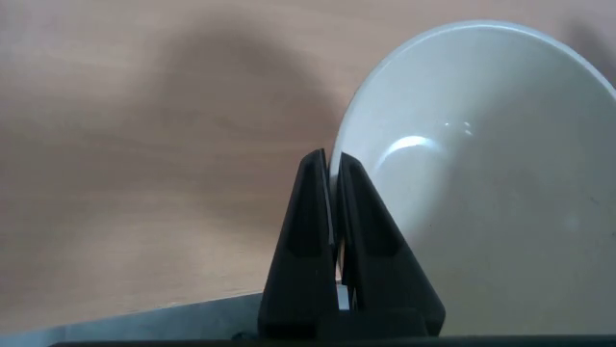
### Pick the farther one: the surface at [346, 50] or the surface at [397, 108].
The surface at [346, 50].

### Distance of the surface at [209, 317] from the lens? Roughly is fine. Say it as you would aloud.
Fifteen centimetres.

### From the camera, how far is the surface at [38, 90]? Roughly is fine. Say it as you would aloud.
Fifteen centimetres.

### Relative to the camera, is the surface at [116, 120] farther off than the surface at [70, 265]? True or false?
True.

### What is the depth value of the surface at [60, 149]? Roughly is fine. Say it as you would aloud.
Fifteen centimetres.

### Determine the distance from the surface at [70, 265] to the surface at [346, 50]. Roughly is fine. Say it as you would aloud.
Twenty-three centimetres.

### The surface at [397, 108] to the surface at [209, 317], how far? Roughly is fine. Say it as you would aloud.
Thirteen centimetres.

